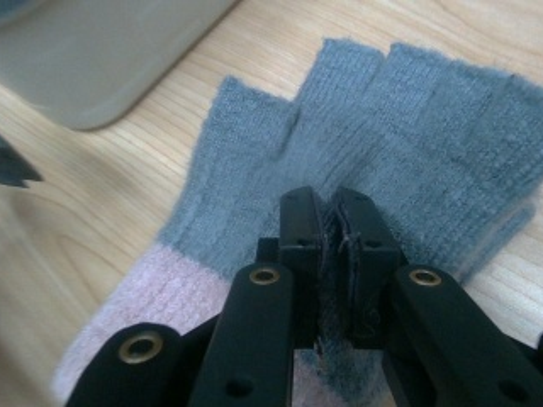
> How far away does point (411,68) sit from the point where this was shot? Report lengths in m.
Somewhere near 0.115 m.
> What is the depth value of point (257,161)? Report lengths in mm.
I'd say 115 mm.
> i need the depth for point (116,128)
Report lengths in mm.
The camera is 201 mm from point (116,128).
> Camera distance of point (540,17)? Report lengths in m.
Roughly 0.188 m from the viewpoint.
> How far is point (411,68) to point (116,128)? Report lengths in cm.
About 15.4 cm.
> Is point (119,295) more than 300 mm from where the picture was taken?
Nope
